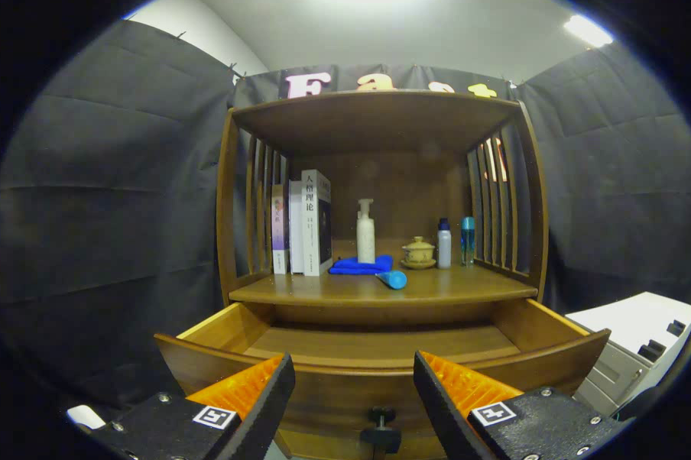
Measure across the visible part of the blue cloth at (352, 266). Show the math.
Actual size ≈ 14.8 cm
Edges: (329, 269), (392, 263)
Apparent size = √((392 - 329)² + (269 - 263)²) = 63 px
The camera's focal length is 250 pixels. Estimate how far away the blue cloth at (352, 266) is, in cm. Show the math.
Depth = focal length × actual size / apparent size = 250 × 14.8 / 63 = 58.7 cm
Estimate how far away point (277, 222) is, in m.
0.565
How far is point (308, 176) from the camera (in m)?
0.531
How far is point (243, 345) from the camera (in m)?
0.388
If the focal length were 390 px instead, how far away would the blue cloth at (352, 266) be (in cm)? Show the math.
Depth = focal length × actual size / apparent size = 390 × 14.8 / 63 = 91.6 cm
